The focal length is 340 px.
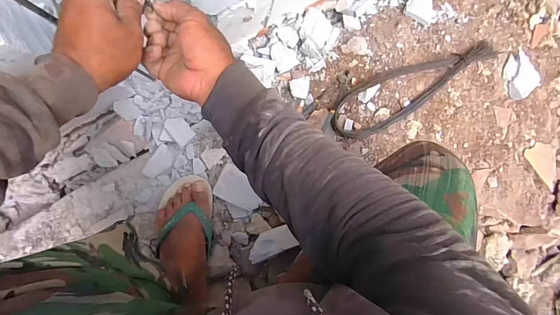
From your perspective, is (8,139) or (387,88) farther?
(387,88)

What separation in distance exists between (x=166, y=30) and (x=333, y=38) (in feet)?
1.66

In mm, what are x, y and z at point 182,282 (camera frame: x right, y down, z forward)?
(-169, 218, 599)

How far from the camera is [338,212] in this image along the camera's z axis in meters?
0.34

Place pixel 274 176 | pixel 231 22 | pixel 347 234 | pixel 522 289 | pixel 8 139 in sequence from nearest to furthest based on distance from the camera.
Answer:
pixel 8 139 → pixel 347 234 → pixel 274 176 → pixel 231 22 → pixel 522 289

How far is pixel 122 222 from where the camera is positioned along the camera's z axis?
0.60 meters

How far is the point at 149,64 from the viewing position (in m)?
0.42

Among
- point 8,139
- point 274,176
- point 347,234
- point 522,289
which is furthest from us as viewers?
point 522,289

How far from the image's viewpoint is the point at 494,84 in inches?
32.29

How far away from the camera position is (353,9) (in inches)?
33.81

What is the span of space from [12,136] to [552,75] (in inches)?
43.88

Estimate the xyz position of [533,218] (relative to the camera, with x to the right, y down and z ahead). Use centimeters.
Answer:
(64.7, 15.5, 85.7)

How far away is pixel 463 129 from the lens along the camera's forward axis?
2.675 feet

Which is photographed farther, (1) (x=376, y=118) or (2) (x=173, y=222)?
(1) (x=376, y=118)

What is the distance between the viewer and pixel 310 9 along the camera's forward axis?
819mm

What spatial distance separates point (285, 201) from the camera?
0.36 m

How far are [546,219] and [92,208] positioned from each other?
1146 mm

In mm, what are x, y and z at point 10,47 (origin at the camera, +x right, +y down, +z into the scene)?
(-283, -116, 366)

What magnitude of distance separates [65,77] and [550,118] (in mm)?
1070

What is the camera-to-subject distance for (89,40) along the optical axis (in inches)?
12.76

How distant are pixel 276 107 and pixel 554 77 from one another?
893 mm

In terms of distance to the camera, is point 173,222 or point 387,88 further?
point 387,88

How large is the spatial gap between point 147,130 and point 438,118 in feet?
2.17
